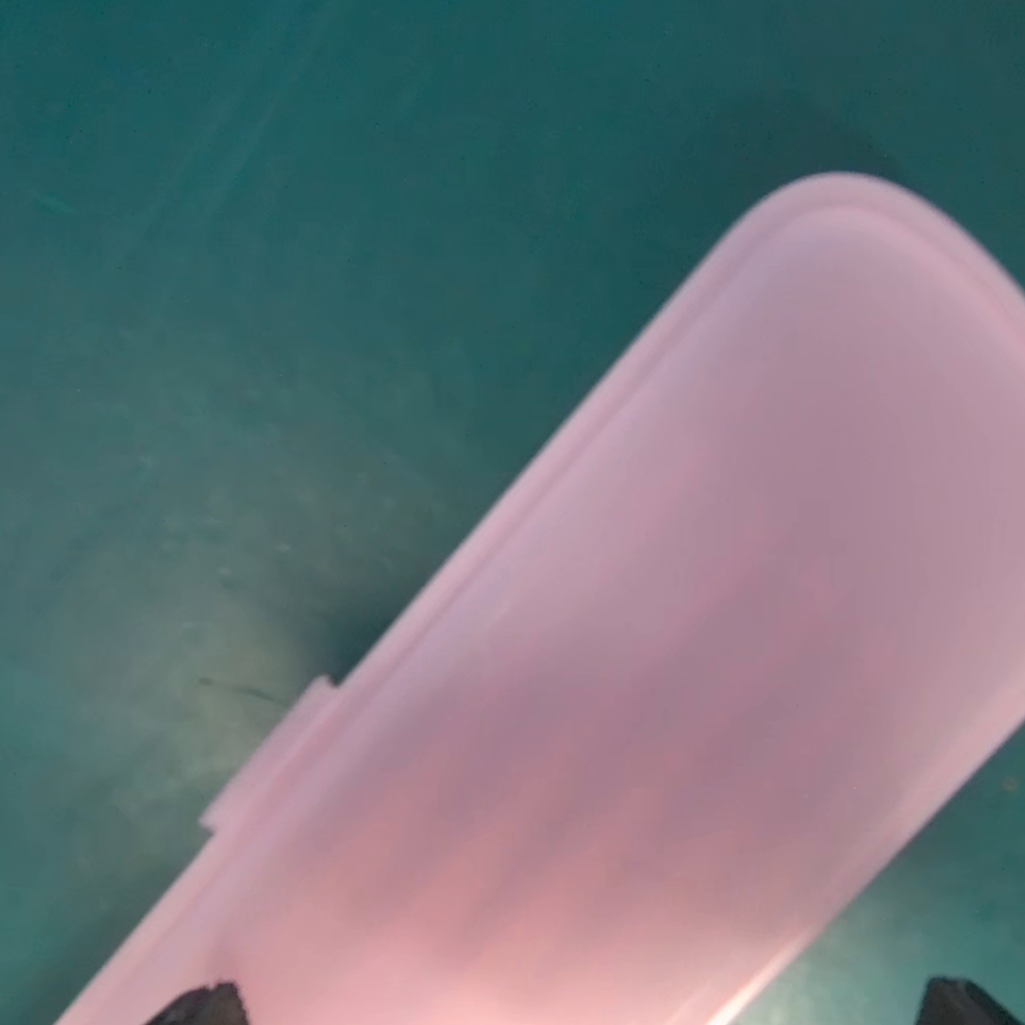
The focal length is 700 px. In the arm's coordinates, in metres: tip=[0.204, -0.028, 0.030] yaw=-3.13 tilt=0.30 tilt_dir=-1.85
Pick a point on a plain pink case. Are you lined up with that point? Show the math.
Plain pink case: at (802, 561)
Going straight down, the gripper lands at: (575, 919)
Offset right in the image: about 0.034 m
Offset up in the image: about 0.054 m
Image right, in the arm's axes = (cos(yaw), sin(yaw)) = (cos(-3.13), sin(-3.13)) = (-1.000, -0.012)
Image up, in the arm's axes = (-sin(yaw), cos(yaw)) = (0.012, -1.000)
Move = offset right * image right + offset up * image up = 0.034 * (-1.000, -0.012) + 0.054 * (0.012, -1.000) = (-0.033, -0.054) m
Target = tip + move = (0.204, -0.028) + (-0.033, -0.054) = (0.171, -0.082) m
Distance to move = sqrt((-0.033)^2 + (-0.054)^2) = 0.063 m
Lined up (within 0.02 m)? 0.063 >= 0.02, so no
